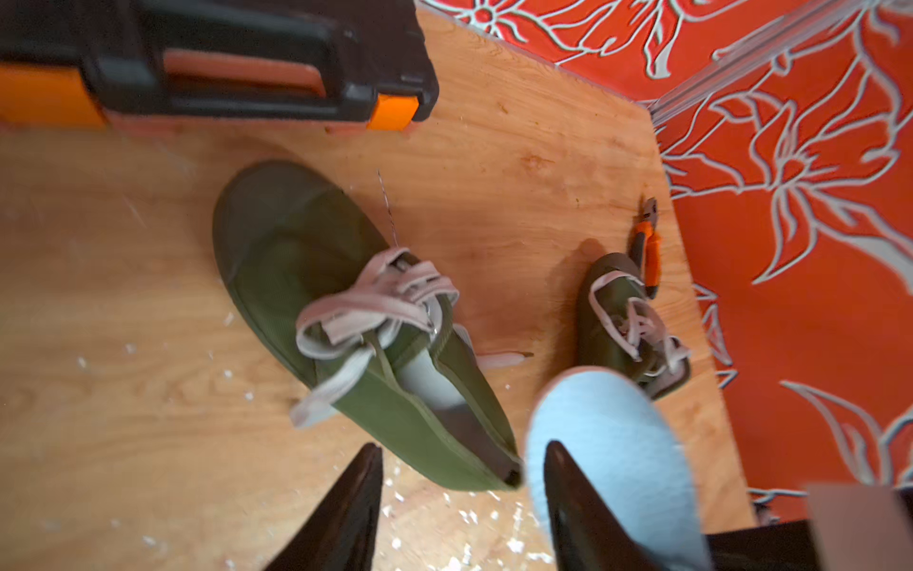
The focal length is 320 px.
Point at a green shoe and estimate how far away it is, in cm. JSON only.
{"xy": [344, 304], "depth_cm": 16.3}
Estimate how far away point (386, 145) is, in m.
0.293
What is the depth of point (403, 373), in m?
0.192
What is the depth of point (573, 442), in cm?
17.8
